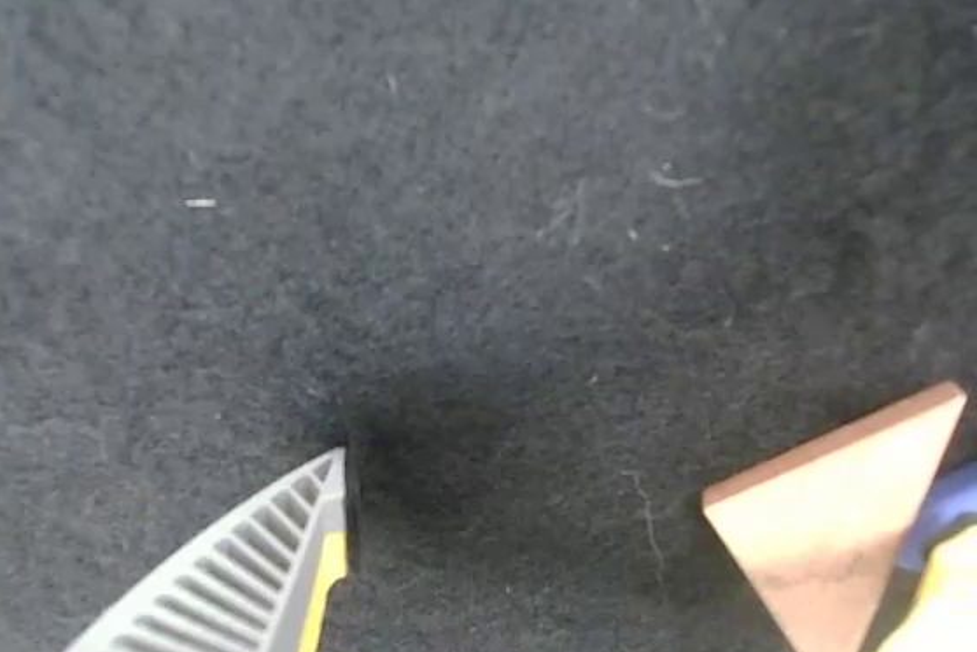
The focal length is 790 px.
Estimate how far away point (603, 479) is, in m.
0.117
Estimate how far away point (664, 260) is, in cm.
9.8
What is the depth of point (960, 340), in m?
0.103
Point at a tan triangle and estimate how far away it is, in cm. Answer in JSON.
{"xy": [837, 530], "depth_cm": 11.6}
